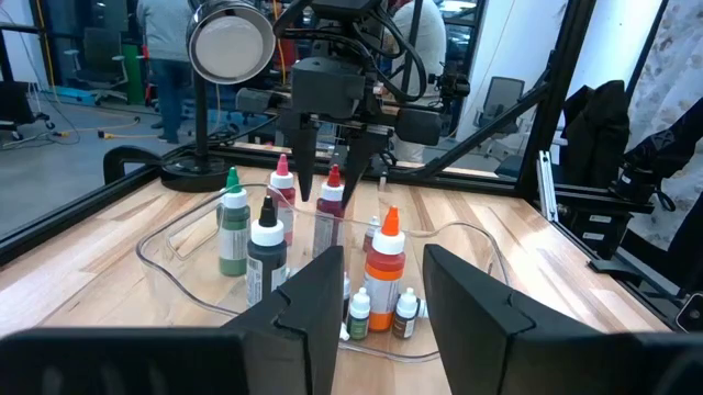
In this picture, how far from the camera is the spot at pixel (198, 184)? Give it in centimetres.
The depth is 60.6 centimetres.
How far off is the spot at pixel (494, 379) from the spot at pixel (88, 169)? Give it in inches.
Looks like 135.3 inches.
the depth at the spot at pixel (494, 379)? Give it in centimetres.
Depth: 6.4 centimetres.
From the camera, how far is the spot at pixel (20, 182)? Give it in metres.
I'd say 2.393 metres.
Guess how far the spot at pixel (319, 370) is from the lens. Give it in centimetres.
Close to 6.9 centimetres.
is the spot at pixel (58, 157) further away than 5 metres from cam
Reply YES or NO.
NO
